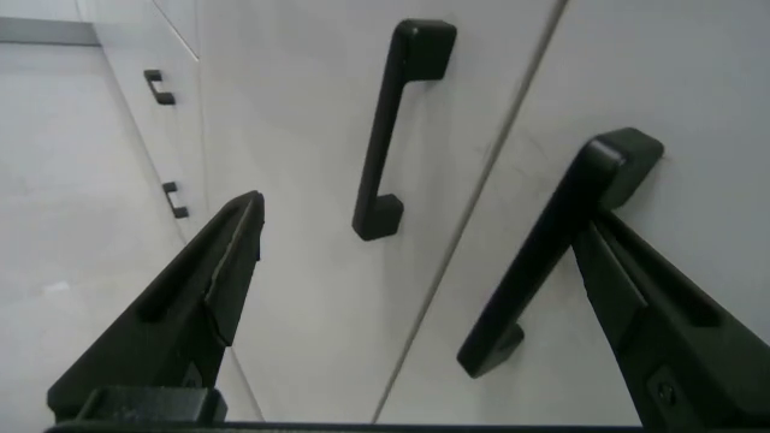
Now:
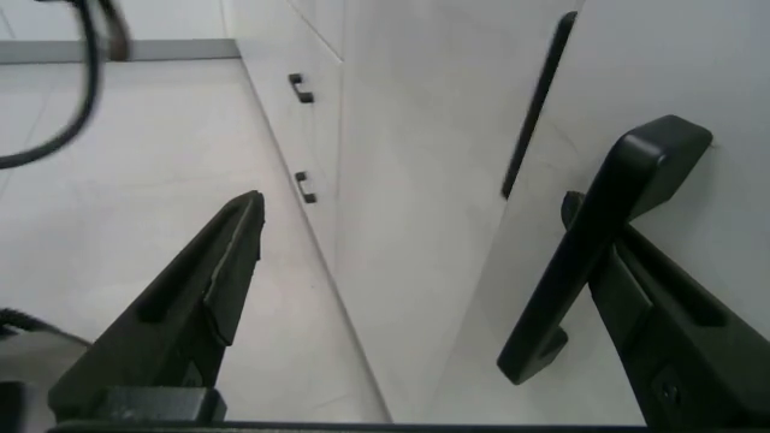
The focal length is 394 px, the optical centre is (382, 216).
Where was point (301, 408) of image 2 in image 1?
out of view
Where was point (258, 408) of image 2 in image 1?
out of view
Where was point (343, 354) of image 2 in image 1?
hidden
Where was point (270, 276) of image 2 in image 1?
hidden
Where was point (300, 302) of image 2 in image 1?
hidden
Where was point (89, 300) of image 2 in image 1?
out of view
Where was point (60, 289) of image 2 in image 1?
out of view
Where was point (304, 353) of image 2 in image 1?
hidden
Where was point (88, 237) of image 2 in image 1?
out of view
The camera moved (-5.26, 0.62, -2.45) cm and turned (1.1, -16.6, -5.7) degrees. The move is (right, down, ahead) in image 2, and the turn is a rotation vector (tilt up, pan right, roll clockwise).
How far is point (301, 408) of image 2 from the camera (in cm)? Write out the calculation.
Match in image 1: out of view, so can't triangulate
Estimated depth: about 70.3 cm
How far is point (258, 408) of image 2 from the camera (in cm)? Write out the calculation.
Match in image 1: out of view, so can't triangulate
Estimated depth: about 69.4 cm
